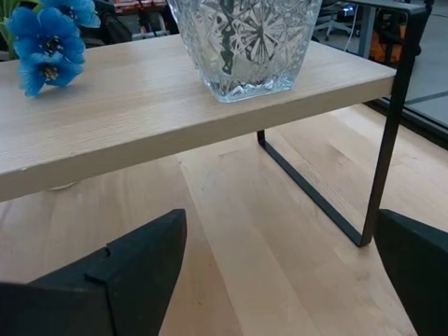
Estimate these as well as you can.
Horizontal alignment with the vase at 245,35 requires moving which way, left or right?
left
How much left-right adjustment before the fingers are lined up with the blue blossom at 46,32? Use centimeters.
12.4 centimeters left
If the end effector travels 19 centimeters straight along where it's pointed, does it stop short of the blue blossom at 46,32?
no
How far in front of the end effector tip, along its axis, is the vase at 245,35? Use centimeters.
4.7 centimeters
